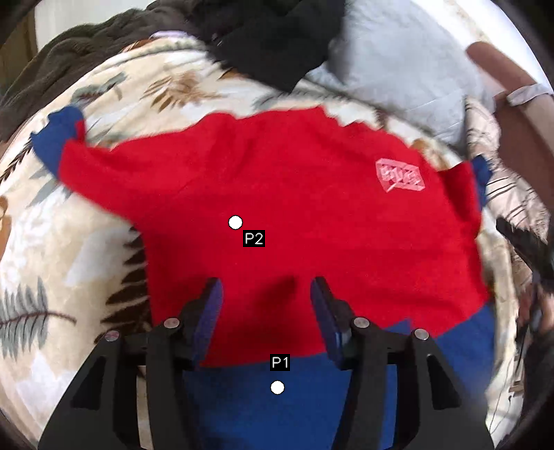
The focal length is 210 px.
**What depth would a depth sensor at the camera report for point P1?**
It's roughly 10.3 cm from the lens.

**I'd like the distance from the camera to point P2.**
The depth is 14.2 cm.

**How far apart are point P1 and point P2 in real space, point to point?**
That's roughly 11.2 cm.

